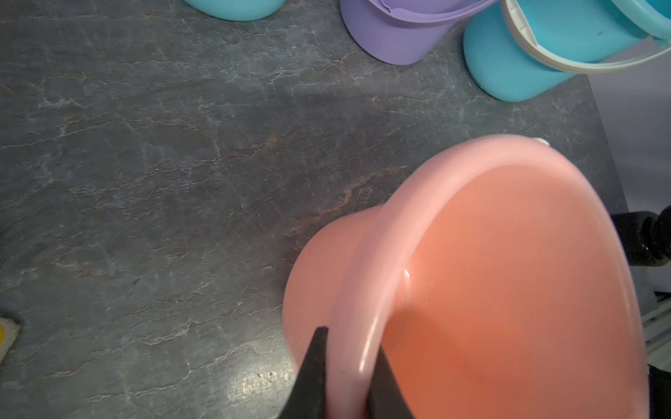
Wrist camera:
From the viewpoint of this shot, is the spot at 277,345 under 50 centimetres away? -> yep
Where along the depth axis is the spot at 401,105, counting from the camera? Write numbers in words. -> thirty-five centimetres
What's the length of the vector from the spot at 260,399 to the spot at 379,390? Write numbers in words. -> twenty-four centimetres
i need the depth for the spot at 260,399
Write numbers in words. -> twenty-four centimetres
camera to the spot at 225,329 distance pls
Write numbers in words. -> twenty-four centimetres
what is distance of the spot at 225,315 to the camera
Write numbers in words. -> twenty-four centimetres
